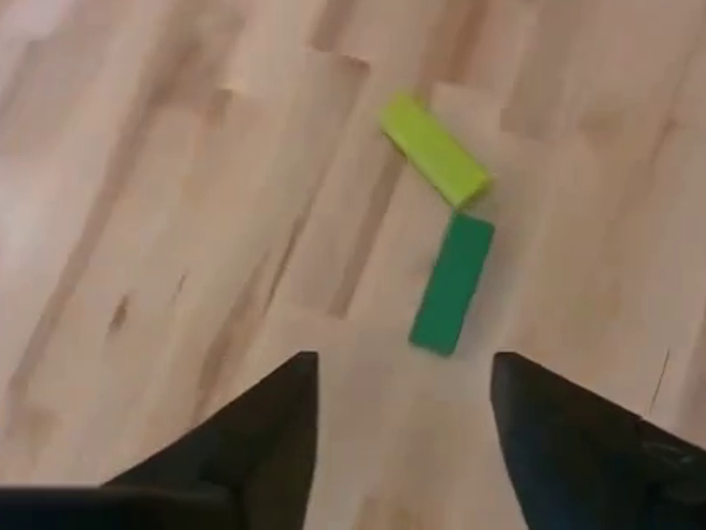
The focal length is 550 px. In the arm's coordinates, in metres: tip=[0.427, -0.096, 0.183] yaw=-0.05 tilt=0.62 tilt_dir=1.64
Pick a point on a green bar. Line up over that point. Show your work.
Green bar: pixel (453, 282)
Going straight down, the gripper lands at: (408, 406)
Offset right in the image: about 0.025 m
Offset up in the image: about 0.064 m
Image right, in the arm's axes = (cos(yaw), sin(yaw)) = (cos(-0.05), sin(-0.05)) = (0.999, -0.050)
Image up, in the arm's axes = (-sin(yaw), cos(yaw)) = (0.050, 0.999)
Move = offset right * image right + offset up * image up = 0.025 * (0.999, -0.050) + 0.064 * (0.050, 0.999) = (0.028, 0.063) m
New position = tip + move = (0.427, -0.096) + (0.028, 0.063) = (0.455, -0.033) m
Length of the move = sqrt(0.028^2 + 0.063^2) = 0.069 m
Lined up to begin with (within 0.02 m)? 0.069 >= 0.02, so no
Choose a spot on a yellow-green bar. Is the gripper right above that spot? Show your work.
Yellow-green bar: pixel (436, 146)
Going straight down, the gripper lands at: (408, 406)
Offset right in the image: about 0.019 m
Offset up in the image: about 0.143 m
Image right, in the arm's axes = (cos(yaw), sin(yaw)) = (cos(-0.05), sin(-0.05)) = (0.999, -0.050)
Image up, in the arm's axes = (-sin(yaw), cos(yaw)) = (0.050, 0.999)
Move = offset right * image right + offset up * image up = 0.019 * (0.999, -0.050) + 0.143 * (0.050, 0.999) = (0.026, 0.142) m
New position = tip + move = (0.427, -0.096) + (0.026, 0.142) = (0.453, 0.046) m
Length of the move = sqrt(0.026^2 + 0.142^2) = 0.144 m
Lined up (within 0.02 m)? 0.144 >= 0.02, so no
